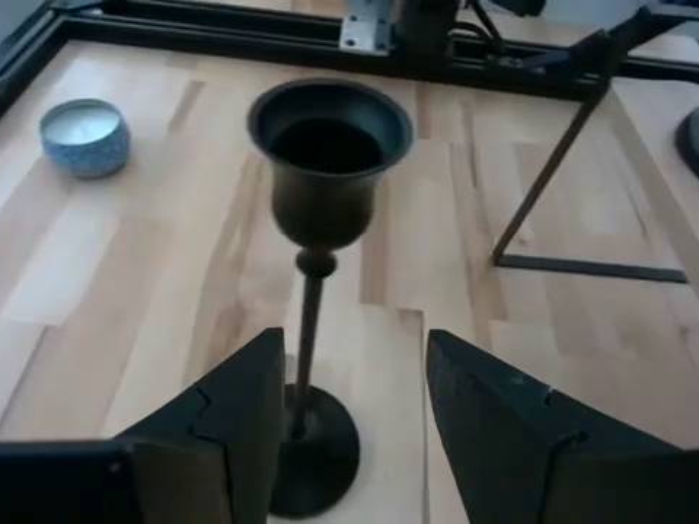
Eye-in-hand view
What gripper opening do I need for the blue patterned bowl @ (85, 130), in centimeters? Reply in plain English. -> The physical width of the blue patterned bowl @ (85, 130) comes out to 6.1 centimeters.
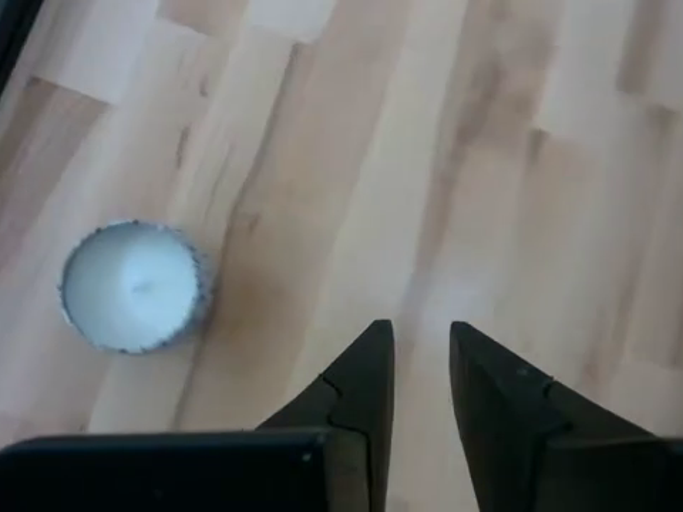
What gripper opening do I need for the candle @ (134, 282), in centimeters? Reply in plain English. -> The physical width of the candle @ (134, 282) comes out to 6.2 centimeters.
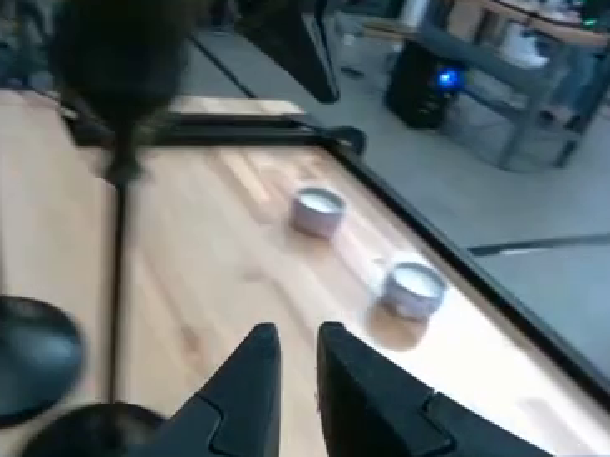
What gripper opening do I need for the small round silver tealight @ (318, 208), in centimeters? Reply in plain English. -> The physical width of the small round silver tealight @ (318, 208) comes out to 5.8 centimeters.
